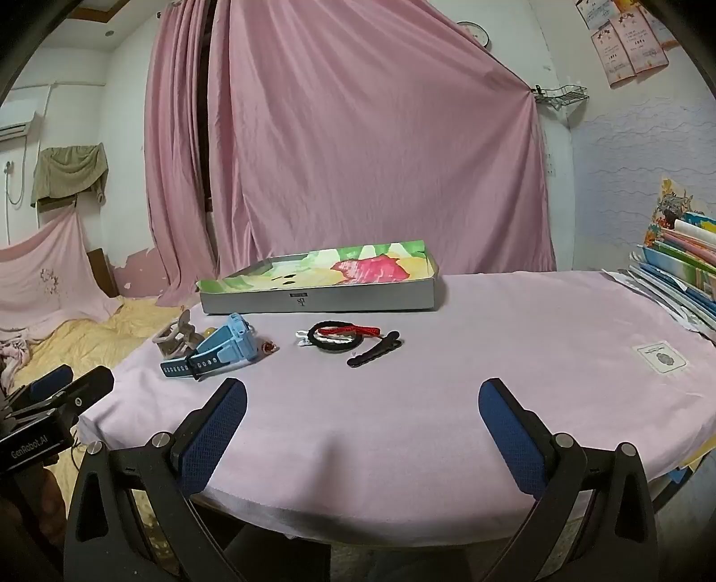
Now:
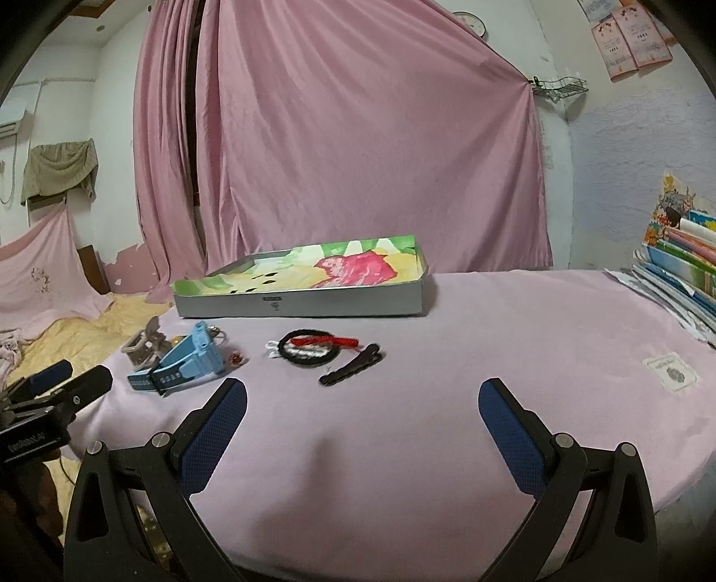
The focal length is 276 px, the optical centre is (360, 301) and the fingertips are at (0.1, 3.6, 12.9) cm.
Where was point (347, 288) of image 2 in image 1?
[366, 285]
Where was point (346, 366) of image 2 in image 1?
[370, 350]
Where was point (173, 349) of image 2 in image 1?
[208, 338]
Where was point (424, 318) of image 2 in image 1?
[436, 312]
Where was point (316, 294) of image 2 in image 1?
[338, 290]
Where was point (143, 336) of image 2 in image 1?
[175, 328]
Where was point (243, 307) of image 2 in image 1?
[269, 303]
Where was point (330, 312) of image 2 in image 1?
[351, 307]
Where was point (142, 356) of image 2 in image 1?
[172, 347]
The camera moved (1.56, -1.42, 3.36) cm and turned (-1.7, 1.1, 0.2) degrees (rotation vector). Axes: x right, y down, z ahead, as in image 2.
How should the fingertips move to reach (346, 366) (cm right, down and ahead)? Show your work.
Match in image 1: (370, 350)
Lens distortion: small
Without the rotation = (370, 350) rotated by (1.7, -1.1, -0.2) degrees = (365, 342)
Parallax in y = 342 − 366 = -24 px
Pixels from centre = 342 − 301 = 41 px
Depth = (focal length × move down − pixels from centre × move ahead) ÷ parallax = (276 × (-1.42) − 41 × 3.36) ÷ (-24) = (-391.92 − 137.76) ÷ (-24) = -529.68 ÷ (-24) = 22.1 cm
Right of the camera = (x − centre x) × depth ÷ focal length = (346 − 360) × 22.1 ÷ 276 = -1.1 cm
Down from the camera = (y − centre y) × depth ÷ focal length = (366 − 301) × 22.1 ÷ 276 = 5.2 cm
Offset = (right, down, depth) − fingertips = (-1.1, 5.2, 22.1) − (0.1, 3.6, 12.9) = (-1.2, 1.6, 9.2) cm
Between the fingers? no
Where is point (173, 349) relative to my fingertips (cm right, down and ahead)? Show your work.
Match in image 1: (208, 338)
Lens distortion: too large to triangulate
Estimated depth ≈ 21.4 cm
Right of the camera ≈ -17.6 cm
Down from the camera ≈ 4.5 cm
Offset = (right, down, depth) − fingertips = (-17.6, 4.5, 21.4) − (0.1, 3.6, 12.9) = (-17.7, 0.9, 8.5) cm
Between the fingers? no
